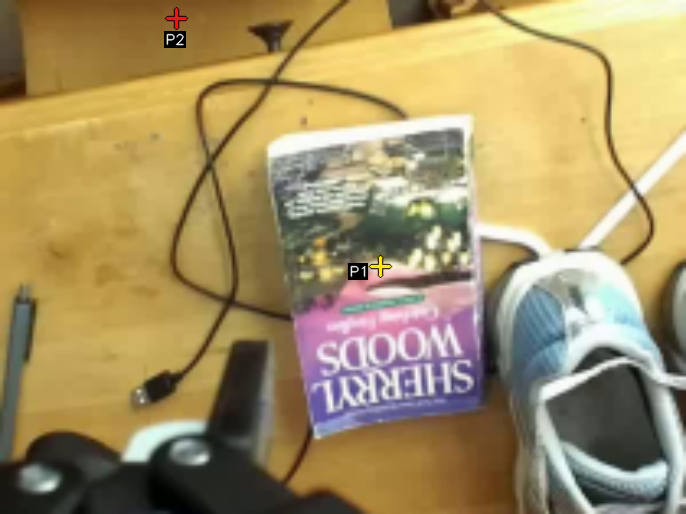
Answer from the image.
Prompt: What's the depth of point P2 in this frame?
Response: 0.808 meters.

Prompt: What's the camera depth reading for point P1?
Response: 0.459 meters.

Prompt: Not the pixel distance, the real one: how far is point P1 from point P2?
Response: 0.456 meters.

